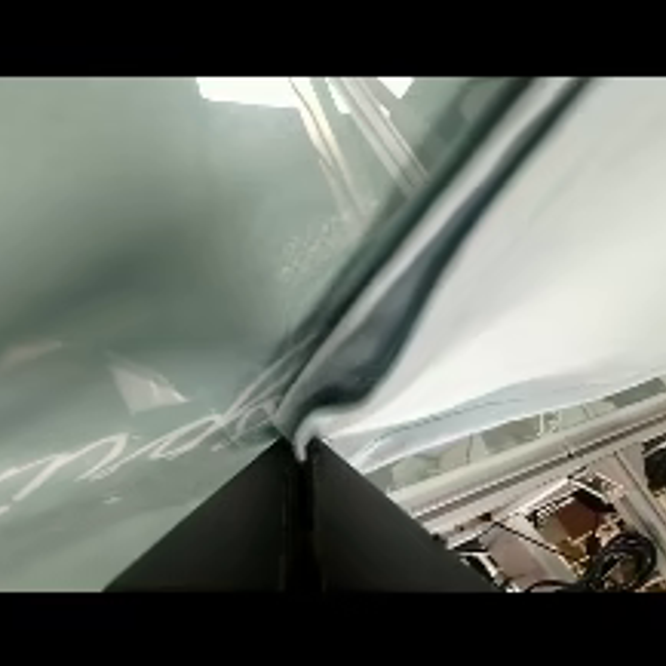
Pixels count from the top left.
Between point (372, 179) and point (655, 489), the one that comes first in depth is point (372, 179).
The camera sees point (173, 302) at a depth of one hundred nine millimetres.
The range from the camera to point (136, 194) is eighty-seven millimetres.
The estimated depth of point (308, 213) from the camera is one hundred five millimetres.
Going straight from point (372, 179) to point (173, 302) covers thirty-four millimetres.
